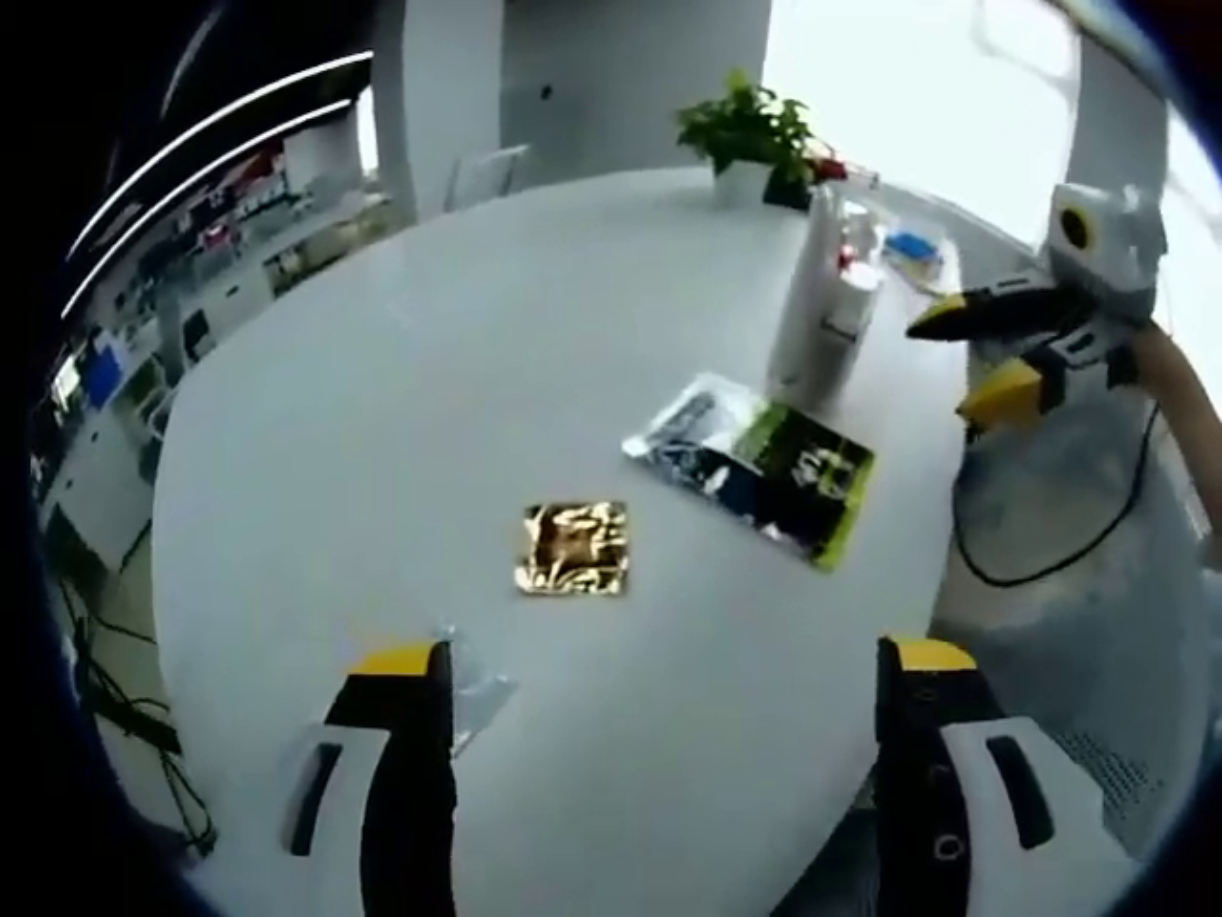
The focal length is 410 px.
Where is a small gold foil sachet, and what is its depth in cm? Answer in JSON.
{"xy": [571, 549], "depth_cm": 23.0}
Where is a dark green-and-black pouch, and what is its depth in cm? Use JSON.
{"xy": [758, 467], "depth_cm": 27.2}
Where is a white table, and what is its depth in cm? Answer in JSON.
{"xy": [380, 440], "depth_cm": 28.1}
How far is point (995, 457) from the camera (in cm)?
28.9
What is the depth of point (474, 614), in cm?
19.9
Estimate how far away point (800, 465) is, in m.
0.27
